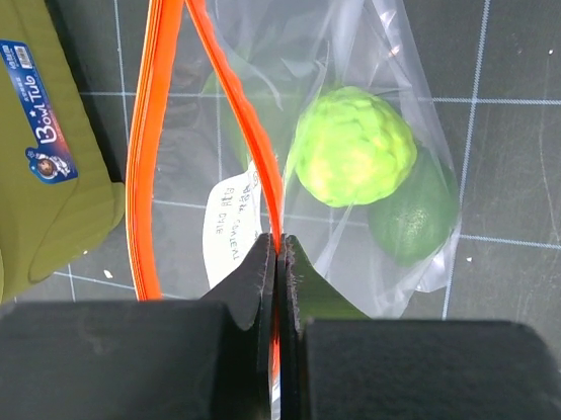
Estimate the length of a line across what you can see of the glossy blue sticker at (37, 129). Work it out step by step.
Real size ~ 11.8 cm
Endpoints: (2, 39), (58, 182)
Size in pixels = sqrt((58 - 2)**2 + (182 - 39)**2) = 154 px
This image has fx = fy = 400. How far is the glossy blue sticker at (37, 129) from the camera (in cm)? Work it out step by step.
Depth = focal length * real size / size in pixels = 400 * 11.8 / 154 = 30.6 cm
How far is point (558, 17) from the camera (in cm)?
26.6
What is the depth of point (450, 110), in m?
0.301
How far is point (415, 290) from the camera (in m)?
0.346
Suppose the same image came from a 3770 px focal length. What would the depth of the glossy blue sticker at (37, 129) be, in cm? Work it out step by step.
Depth = focal length * real size / size in pixels = 3770 * 11.8 / 154 = 288.9 cm
